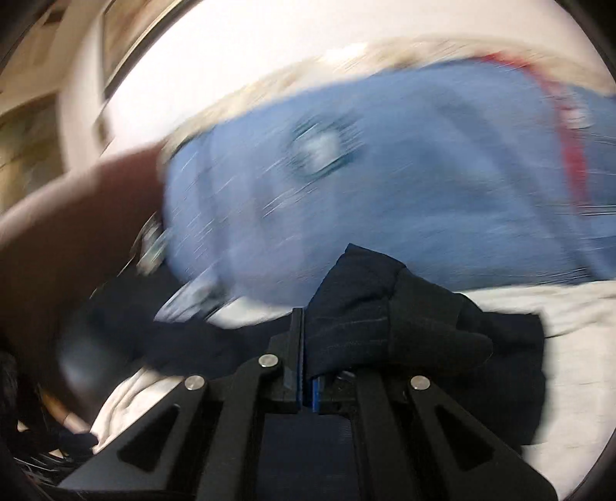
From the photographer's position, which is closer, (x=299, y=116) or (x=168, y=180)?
(x=299, y=116)

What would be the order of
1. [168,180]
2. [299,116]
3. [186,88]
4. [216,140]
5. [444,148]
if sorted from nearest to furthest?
[444,148]
[299,116]
[216,140]
[168,180]
[186,88]

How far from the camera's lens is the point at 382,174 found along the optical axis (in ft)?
1.245

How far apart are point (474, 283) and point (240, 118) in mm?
594

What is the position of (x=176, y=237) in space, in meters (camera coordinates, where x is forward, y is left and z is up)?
(0.591, 0.362, 0.041)

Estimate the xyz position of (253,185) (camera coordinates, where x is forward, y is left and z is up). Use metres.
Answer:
(0.467, 0.109, 0.136)

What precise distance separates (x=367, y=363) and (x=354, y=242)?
35.0 cm

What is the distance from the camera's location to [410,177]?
36.2 cm

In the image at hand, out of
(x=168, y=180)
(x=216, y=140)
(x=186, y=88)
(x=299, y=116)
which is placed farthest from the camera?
(x=186, y=88)

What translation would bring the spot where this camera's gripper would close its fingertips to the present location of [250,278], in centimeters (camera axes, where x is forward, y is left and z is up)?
(39.0, 12.6, -2.2)

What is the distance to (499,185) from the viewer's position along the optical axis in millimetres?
295

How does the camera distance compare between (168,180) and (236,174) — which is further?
(168,180)

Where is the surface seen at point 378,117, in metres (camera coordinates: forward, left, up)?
(0.358, -0.127, 0.238)

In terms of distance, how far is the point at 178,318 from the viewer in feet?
1.536

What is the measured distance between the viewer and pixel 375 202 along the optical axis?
393mm

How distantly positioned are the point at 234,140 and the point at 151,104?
0.828 m

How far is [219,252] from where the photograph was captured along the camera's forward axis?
53.5 cm

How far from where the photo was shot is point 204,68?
666mm

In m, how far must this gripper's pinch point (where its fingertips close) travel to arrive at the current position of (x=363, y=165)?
0.334

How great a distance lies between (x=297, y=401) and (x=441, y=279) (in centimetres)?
38.6

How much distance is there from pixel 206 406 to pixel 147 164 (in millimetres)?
834

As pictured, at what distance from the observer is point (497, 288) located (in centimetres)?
31.3

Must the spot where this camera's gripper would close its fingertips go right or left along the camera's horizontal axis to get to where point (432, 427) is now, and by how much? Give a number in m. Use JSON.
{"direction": "right", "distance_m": 0.034}

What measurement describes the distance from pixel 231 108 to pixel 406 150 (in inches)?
24.62

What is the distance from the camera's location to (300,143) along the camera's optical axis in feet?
1.373

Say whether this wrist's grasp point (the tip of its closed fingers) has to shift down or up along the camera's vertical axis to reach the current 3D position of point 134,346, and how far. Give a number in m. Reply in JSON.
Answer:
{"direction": "down", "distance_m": 0.166}

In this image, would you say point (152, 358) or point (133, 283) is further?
point (133, 283)
